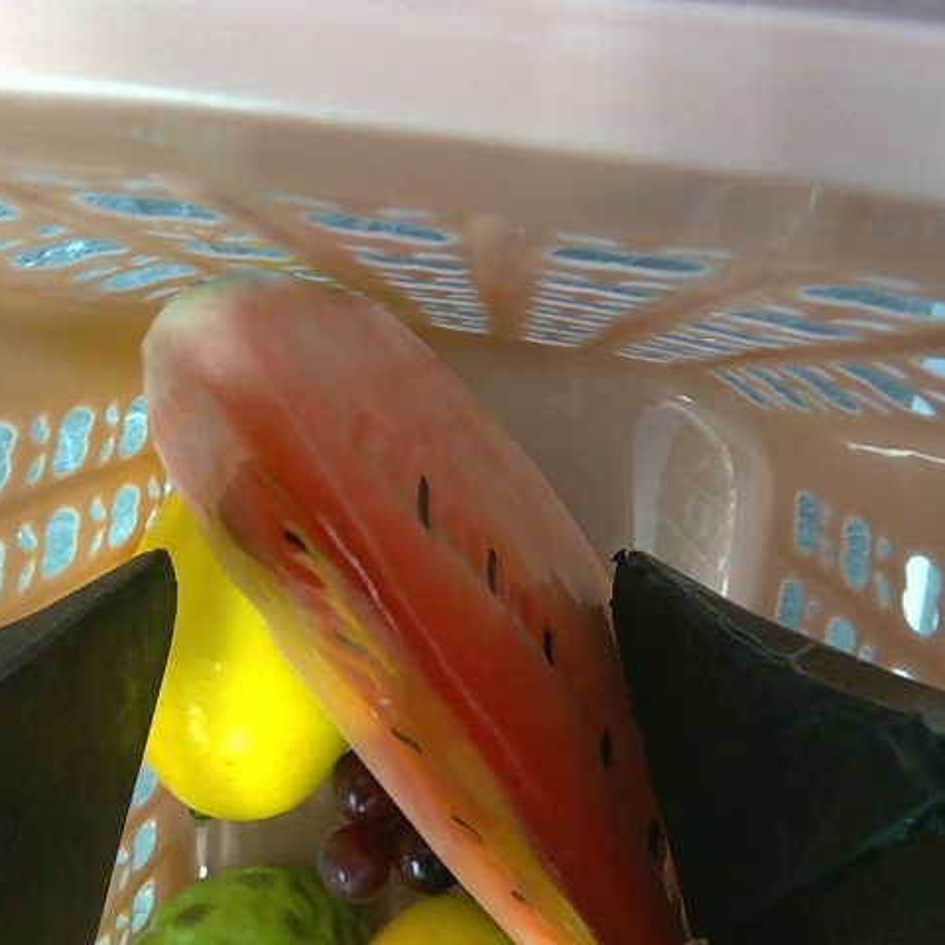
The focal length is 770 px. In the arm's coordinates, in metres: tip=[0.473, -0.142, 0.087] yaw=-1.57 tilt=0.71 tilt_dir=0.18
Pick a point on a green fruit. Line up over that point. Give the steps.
Green fruit: pixel (254, 910)
Spot straight below the gripper: (390, 561)
Gap right in the image ≈ -0.040 m
Gap up in the image ≈ -0.106 m
Image right, in the arm's axes = (cos(yaw), sin(yaw)) = (cos(-1.57), sin(-1.57)) = (0.001, -1.000)
Image up, in the arm's axes = (-sin(yaw), cos(yaw)) = (1.000, 0.001)
Move = gap right * image right + gap up * image up = -0.040 * (0.001, -1.000) + (-0.106) * (1.000, 0.001) = (-0.106, 0.040) m
Goal = tip + move = (0.473, -0.142) + (-0.106, 0.040) = (0.367, -0.102) m
Distance to move = sqrt((-0.106)^2 + 0.040^2) = 0.113 m
Lined up already (within 0.02 m)? 0.113 >= 0.02, so no
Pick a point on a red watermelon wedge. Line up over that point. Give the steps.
Red watermelon wedge: pixel (420, 591)
Spot straight below the gripper: (390, 561)
Gap right in the image ≈ 0.011 m
Gap up in the image ≈ 0.010 m, ignoring height (the point only appears below the landing spot because of the viewpoint)
Image right, in the arm's axes = (cos(yaw), sin(yaw)) = (cos(-1.57), sin(-1.57)) = (0.001, -1.000)
Image up, in the arm's axes = (-sin(yaw), cos(yaw)) = (1.000, 0.001)
Move = gap right * image right + gap up * image up = 0.011 * (0.001, -1.000) + 0.010 * (1.000, 0.001) = (0.010, -0.011) m
Goal = tip + move = (0.473, -0.142) + (0.010, -0.011) = (0.483, -0.153) m
Distance to move = sqrt(0.010^2 + (-0.011)^2) = 0.015 m
Lined up already (within 0.02 m)? 0.015 < 0.02, so yes
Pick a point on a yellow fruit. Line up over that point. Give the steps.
Yellow fruit: pixel (233, 709)
Spot straight below the gripper: (390, 561)
Gap right in the image ≈ -0.035 m
Gap up in the image ≈ -0.037 m
Image right, in the arm's axes = (cos(yaw), sin(yaw)) = (cos(-1.57), sin(-1.57)) = (0.001, -1.000)
Image up, in the arm's axes = (-sin(yaw), cos(yaw)) = (1.000, 0.001)
Move = gap right * image right + gap up * image up = -0.035 * (0.001, -1.000) + (-0.037) * (1.000, 0.001) = (-0.037, 0.035) m
Goal = tip + move = (0.473, -0.142) + (-0.037, 0.035) = (0.436, -0.107) m
Distance to move = sqrt((-0.037)^2 + 0.035^2) = 0.051 m
Lined up already (within 0.02 m)? 0.051 >= 0.02, so no
